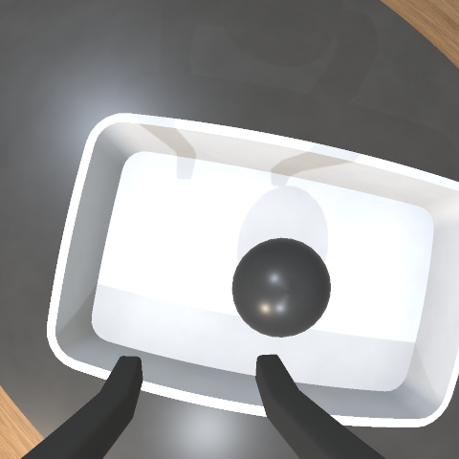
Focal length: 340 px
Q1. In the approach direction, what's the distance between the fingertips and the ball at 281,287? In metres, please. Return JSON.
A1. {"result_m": 0.058}

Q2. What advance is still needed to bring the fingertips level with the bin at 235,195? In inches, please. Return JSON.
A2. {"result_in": 5.6}

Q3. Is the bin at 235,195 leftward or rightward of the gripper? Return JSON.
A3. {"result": "right"}

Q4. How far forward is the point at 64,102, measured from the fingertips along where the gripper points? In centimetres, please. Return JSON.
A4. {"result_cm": 18.3}

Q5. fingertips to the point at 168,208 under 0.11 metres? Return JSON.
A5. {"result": false}

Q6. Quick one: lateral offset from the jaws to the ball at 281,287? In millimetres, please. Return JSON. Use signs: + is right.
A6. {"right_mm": 47}

